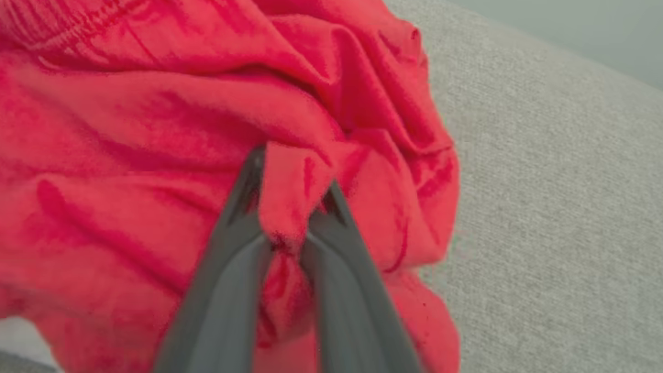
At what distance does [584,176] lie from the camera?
0.188 meters

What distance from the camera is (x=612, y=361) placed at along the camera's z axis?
0.154 metres

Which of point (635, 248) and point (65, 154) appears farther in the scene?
point (635, 248)

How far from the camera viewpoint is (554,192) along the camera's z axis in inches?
7.05

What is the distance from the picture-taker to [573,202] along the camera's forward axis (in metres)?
0.180

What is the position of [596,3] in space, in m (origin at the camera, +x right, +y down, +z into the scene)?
(0.313, -0.218, 0.541)

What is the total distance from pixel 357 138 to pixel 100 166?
6.5 centimetres

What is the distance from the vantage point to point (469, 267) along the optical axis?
0.154 meters

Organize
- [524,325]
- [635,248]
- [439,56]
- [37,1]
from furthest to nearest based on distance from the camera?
[439,56] > [635,248] > [524,325] > [37,1]

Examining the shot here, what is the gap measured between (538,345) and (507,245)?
0.031 meters

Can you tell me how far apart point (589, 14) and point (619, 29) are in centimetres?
4.3

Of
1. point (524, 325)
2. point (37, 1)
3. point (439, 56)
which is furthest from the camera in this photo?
point (439, 56)

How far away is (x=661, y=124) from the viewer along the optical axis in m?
0.222

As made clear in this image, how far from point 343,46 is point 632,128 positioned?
0.548 feet

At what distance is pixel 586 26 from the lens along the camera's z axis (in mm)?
569

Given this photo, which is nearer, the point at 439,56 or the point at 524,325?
the point at 524,325

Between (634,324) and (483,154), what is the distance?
73 mm

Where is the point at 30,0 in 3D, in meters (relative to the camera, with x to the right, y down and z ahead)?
(-0.070, -0.043, 0.091)

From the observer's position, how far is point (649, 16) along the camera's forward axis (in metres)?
0.542

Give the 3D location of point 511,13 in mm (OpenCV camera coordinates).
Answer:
(229, -222, 576)

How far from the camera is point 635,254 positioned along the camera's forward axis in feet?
0.580

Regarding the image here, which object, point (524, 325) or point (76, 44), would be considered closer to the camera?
point (76, 44)

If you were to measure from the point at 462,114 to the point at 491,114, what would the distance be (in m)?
0.014
